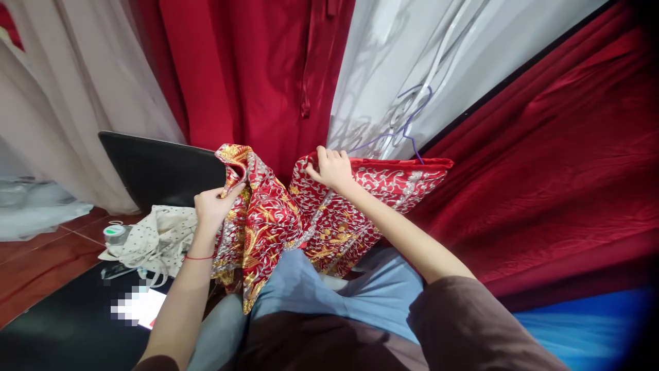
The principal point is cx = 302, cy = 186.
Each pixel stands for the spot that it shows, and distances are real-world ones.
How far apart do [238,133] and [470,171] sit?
24.37 inches

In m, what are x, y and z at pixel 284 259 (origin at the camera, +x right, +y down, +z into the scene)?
(-0.058, 0.315, 0.527)

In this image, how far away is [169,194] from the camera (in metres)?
0.656

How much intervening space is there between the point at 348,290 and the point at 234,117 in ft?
2.452

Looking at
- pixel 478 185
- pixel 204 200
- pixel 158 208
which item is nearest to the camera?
pixel 204 200

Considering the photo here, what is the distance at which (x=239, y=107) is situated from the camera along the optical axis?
0.383m

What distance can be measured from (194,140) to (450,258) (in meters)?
0.598

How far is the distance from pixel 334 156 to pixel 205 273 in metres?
0.384

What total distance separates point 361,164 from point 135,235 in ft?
2.066

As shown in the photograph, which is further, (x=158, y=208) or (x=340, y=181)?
(x=158, y=208)

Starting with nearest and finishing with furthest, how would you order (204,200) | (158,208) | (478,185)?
(204,200), (478,185), (158,208)

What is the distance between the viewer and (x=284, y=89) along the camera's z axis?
0.376 m

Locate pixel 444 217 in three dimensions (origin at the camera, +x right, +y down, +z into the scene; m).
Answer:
(0.394, 0.115, 0.451)

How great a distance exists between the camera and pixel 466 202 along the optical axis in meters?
0.413

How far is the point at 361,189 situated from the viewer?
1.077 feet

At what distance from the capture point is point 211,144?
427mm

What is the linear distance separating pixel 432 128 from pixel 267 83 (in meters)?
0.613

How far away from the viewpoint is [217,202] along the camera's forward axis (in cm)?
31.6

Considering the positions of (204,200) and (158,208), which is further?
(158,208)

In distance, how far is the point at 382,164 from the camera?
0.365 meters

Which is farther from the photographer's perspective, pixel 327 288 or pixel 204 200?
pixel 327 288

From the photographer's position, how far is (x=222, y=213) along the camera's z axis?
1.028ft

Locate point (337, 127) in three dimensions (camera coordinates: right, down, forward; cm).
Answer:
(14.0, -31.1, 65.0)
